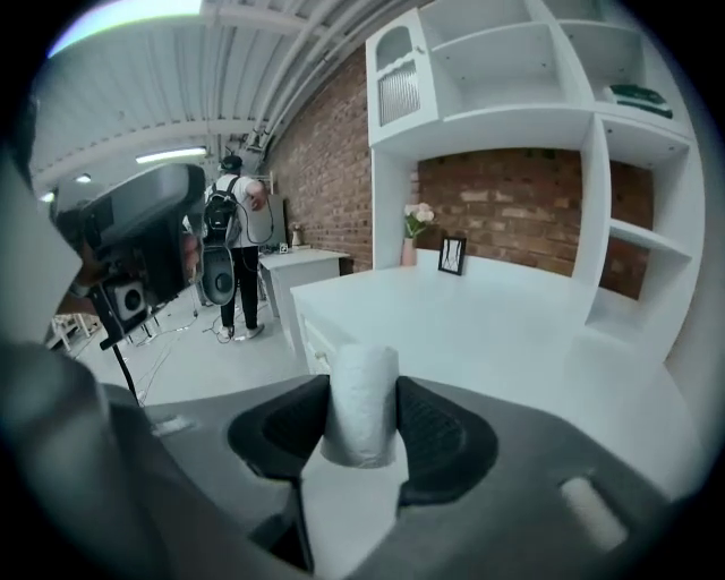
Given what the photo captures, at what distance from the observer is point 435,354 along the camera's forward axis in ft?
0.823

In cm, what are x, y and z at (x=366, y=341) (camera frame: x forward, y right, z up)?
(28.4, 0.2, -8.6)

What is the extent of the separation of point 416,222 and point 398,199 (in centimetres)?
13.6

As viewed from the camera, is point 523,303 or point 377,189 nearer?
point 523,303

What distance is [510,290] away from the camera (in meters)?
0.513

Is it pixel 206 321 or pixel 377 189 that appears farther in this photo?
pixel 206 321

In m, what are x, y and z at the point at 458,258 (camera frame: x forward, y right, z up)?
(0.646, 0.381, 0.131)

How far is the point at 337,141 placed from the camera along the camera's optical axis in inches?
46.75

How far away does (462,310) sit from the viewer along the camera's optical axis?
0.382 m

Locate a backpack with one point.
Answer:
(221,209)

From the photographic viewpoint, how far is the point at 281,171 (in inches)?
89.63

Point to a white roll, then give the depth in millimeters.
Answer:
[359, 403], 90 millimeters

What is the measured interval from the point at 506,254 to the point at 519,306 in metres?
0.317

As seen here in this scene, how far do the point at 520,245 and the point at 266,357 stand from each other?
173.2cm

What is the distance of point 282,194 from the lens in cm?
239.3

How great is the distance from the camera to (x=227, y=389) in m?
0.884

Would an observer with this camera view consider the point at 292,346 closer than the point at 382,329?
No

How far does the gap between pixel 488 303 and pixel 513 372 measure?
27.0 cm

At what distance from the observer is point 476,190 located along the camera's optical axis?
0.606m
